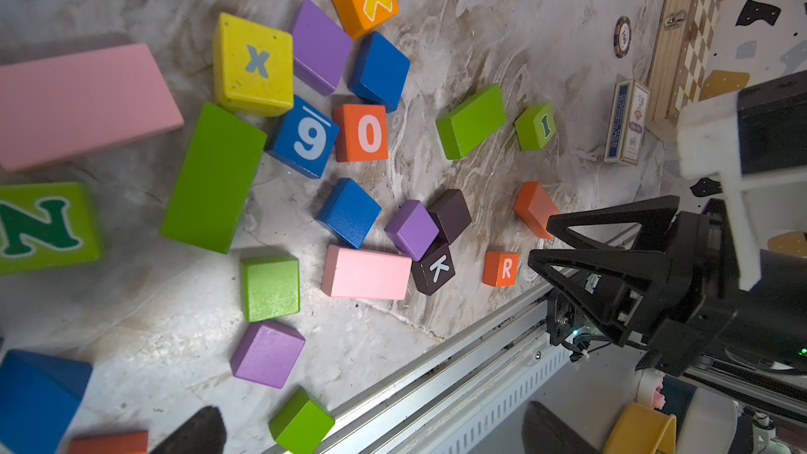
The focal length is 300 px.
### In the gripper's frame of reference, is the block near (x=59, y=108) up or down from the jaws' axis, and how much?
8.1 centimetres up

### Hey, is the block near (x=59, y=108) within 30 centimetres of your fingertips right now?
yes

